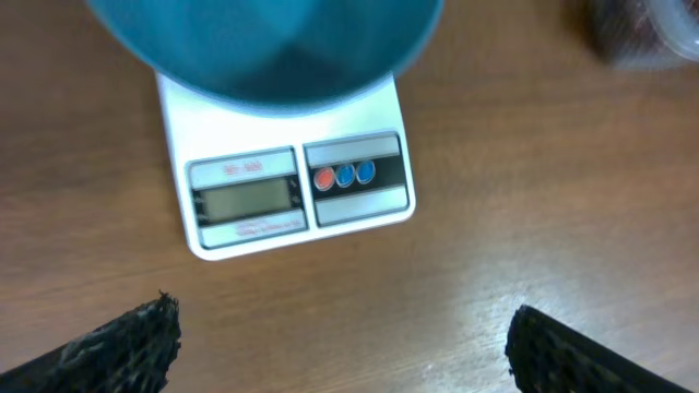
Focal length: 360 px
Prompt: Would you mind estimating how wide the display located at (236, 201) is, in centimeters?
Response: approximately 2.1 cm

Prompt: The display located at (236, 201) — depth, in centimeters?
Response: approximately 22.5 cm

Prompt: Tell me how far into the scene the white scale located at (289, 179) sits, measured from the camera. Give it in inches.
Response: approximately 9.2 in

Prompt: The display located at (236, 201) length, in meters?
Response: approximately 0.053 m

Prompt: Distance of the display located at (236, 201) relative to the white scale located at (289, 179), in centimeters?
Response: approximately 3.7 cm

